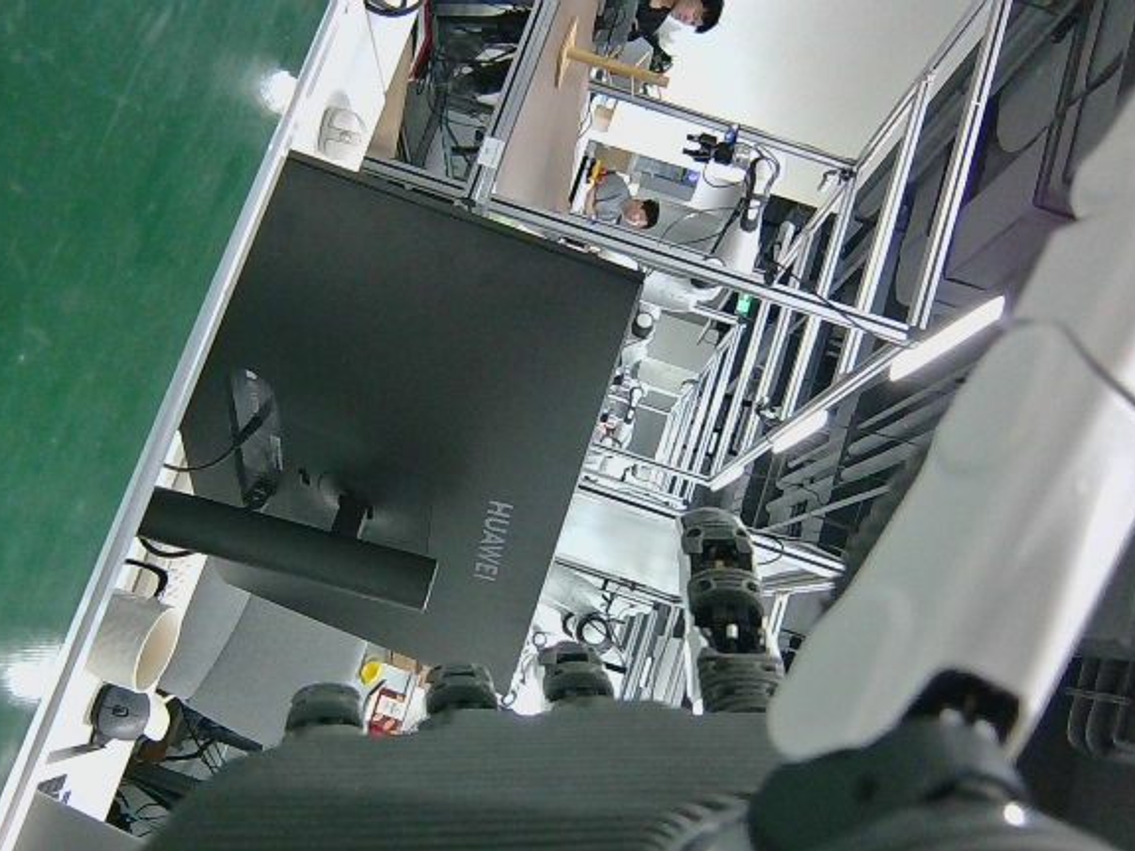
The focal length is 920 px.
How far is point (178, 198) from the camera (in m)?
0.236
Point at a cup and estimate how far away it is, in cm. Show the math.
Position in the image: (133, 646)
Endpoints: (117, 684), (153, 598)
Span in the image = sqrt((153 - 117)^2 + (684 - 598)^2) = 93 px
Real span ≈ 8.2 cm
Distance from the camera = focal length * real span / span in the image = 920 * 8.2 / 93 = 81.1 cm
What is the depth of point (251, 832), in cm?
9.0
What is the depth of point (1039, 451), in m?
0.074
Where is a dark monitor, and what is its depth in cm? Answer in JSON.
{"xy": [427, 346], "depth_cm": 57.6}
